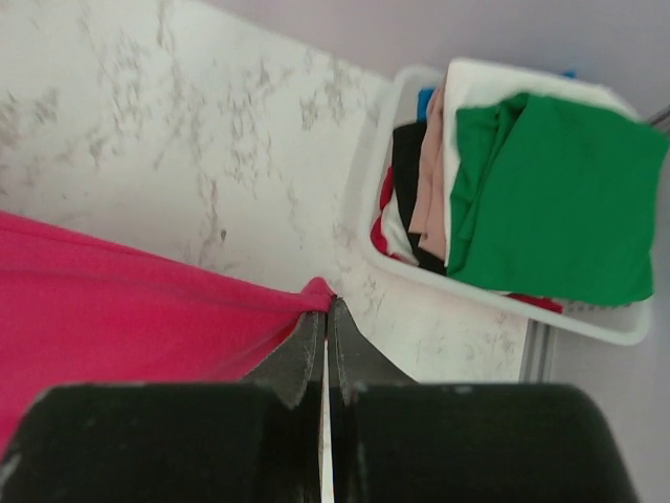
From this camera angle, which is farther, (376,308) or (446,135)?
(376,308)

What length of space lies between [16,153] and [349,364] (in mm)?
553

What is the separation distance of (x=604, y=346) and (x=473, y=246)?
0.791 feet

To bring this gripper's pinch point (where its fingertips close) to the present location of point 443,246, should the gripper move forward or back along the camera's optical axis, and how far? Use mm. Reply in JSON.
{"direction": "forward", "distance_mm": 286}

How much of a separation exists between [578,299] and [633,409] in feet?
0.417

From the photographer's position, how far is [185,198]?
49.5cm

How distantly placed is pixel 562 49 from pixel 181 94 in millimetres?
479

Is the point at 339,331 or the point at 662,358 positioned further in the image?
the point at 662,358

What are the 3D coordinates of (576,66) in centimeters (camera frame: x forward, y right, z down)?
(49.9, 30.0, -22.9)

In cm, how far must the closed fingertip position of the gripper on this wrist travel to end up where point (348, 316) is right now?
2.5

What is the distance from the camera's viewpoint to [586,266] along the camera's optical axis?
43.4 cm

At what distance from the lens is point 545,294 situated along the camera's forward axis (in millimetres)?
432

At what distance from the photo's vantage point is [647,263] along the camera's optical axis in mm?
445

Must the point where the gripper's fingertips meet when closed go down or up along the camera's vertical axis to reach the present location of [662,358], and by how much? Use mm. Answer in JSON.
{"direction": "down", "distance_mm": 89}

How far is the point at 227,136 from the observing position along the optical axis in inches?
20.89

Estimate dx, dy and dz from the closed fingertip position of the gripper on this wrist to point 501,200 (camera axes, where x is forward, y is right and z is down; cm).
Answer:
(25.5, 16.9, -7.2)

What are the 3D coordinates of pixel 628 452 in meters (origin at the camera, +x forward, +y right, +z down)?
(0.415, 0.303, 0.205)

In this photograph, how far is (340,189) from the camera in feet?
1.767

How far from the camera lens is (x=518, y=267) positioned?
422 millimetres

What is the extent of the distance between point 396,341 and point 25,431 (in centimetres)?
47.9

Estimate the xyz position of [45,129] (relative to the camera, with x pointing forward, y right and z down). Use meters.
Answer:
(0.487, -0.346, -0.148)

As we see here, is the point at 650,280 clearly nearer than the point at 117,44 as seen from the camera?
Yes

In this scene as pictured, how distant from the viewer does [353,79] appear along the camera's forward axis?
0.597 m

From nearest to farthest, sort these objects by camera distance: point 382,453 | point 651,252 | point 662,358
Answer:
point 382,453 → point 662,358 → point 651,252

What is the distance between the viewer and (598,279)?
436 mm

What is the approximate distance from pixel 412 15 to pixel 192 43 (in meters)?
0.301

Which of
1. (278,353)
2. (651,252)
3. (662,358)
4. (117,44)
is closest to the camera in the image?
(278,353)
